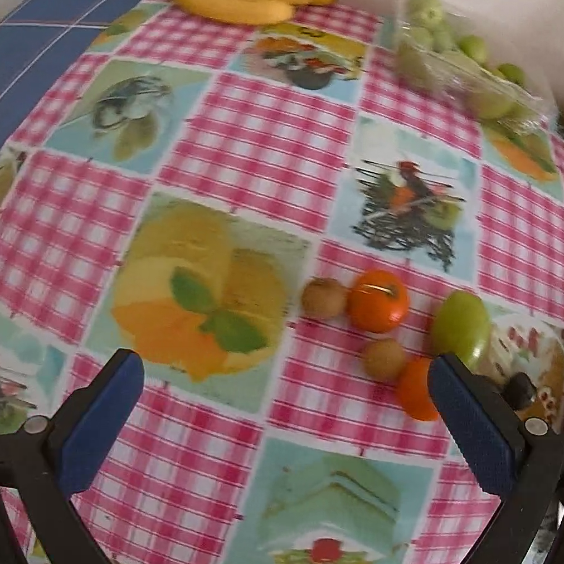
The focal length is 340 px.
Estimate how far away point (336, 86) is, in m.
0.278
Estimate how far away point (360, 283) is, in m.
0.189
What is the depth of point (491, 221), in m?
0.246
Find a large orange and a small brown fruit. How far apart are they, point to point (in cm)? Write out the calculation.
Large orange: at (377, 305), depth ≈ 18.2 cm
Small brown fruit: at (325, 295), depth ≈ 18.8 cm
Gap in the image plane ≈ 2.9 cm
Depth gap = 18.8 − 18.2 = 0.6 cm
Straight-line distance = √(gap in the image plane² + depth gap²) = √(2.9² + 0.6²) = 3.0 cm
